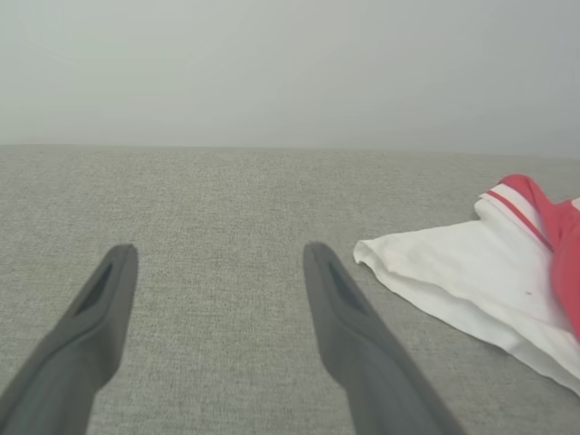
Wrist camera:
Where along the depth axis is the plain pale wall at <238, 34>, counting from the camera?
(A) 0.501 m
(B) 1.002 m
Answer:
(A) 0.501 m
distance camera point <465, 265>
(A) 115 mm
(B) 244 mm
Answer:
(B) 244 mm
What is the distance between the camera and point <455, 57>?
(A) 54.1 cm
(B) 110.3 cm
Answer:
(A) 54.1 cm
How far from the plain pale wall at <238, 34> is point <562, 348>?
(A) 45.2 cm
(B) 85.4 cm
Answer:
(A) 45.2 cm
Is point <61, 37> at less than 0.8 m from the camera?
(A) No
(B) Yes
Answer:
(B) Yes
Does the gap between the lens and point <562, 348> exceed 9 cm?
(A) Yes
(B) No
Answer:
(A) Yes
